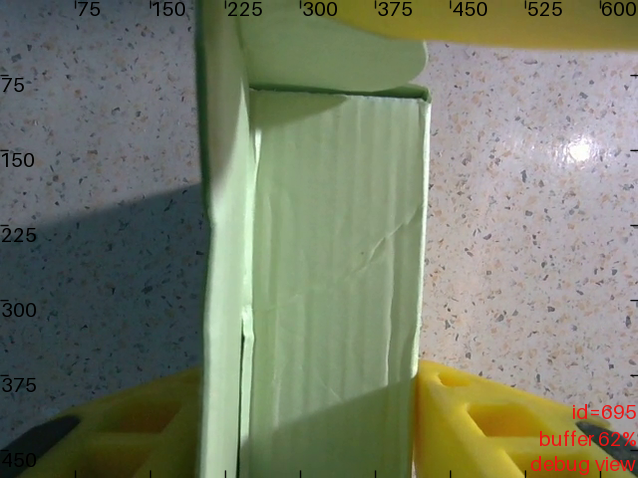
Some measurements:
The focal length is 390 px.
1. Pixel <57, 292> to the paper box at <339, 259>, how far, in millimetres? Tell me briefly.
Somewhere around 166 millimeters.
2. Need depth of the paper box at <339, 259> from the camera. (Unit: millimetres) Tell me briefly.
72 millimeters or so.
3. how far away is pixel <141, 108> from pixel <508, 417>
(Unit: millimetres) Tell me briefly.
About 186 millimeters apart.
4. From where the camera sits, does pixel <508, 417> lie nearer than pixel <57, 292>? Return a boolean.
True
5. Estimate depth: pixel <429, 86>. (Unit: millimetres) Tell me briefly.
It's 183 millimeters away.
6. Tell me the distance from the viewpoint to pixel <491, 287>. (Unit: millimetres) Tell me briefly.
I'd estimate 183 millimeters.
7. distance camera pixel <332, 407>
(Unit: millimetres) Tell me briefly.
It's about 72 millimeters away.
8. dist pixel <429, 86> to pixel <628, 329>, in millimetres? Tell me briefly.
Somewhere around 151 millimeters.
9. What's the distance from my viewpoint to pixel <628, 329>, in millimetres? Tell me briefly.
It's about 184 millimeters away.
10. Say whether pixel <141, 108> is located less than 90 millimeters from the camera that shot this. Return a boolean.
False
